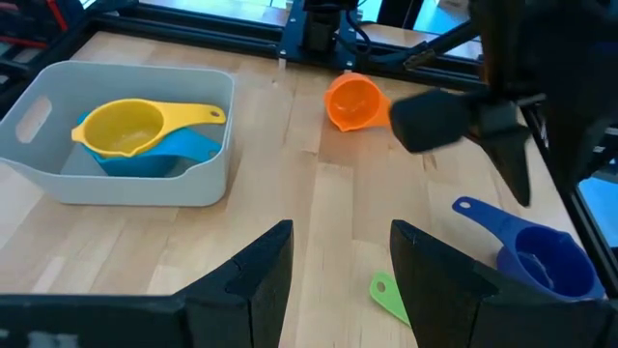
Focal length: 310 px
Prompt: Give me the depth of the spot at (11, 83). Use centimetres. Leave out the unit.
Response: 39.5

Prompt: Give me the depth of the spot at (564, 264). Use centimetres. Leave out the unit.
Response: 31.6

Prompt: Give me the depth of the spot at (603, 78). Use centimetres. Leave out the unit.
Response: 15.2

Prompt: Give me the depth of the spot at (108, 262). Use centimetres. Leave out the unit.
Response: 29.3

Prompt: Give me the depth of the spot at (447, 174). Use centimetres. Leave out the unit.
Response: 41.3

